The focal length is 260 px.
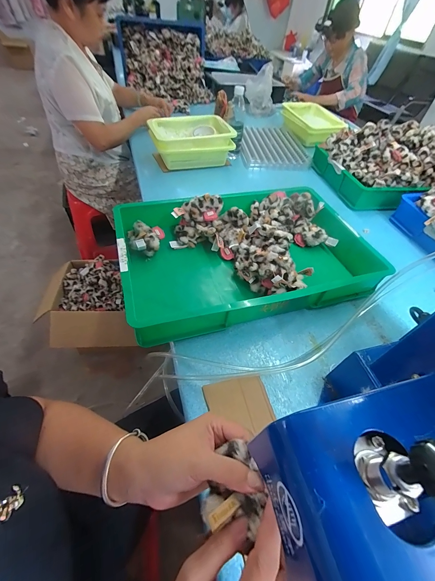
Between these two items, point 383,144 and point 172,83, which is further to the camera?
point 172,83

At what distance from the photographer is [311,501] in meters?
0.114

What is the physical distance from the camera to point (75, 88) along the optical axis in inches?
36.72

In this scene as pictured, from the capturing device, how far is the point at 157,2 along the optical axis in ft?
6.360

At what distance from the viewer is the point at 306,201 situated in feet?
2.301

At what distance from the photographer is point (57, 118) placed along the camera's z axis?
3.519ft

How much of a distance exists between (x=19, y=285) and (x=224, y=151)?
1483mm

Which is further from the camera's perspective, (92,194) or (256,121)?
(256,121)

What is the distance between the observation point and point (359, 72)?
159.2 centimetres

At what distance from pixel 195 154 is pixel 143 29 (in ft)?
3.528

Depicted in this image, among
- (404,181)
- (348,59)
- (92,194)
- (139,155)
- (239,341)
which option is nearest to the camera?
(239,341)

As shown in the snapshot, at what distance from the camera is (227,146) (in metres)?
0.921

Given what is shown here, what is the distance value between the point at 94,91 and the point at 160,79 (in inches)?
20.56

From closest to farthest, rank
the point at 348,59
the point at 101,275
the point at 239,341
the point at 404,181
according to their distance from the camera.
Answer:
the point at 239,341
the point at 404,181
the point at 101,275
the point at 348,59

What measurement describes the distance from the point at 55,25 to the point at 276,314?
53.74 inches

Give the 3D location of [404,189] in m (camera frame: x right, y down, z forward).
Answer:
(0.602, -0.325, 0.824)

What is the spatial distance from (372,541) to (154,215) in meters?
0.668

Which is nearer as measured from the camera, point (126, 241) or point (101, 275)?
point (126, 241)

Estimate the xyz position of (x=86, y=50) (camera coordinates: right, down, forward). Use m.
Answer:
(-0.562, -1.031, 1.100)

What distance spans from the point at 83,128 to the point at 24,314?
3.384 ft

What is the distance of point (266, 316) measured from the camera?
0.533m

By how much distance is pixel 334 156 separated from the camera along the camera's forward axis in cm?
91.5

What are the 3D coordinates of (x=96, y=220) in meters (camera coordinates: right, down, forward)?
(-0.658, -0.383, 1.396)
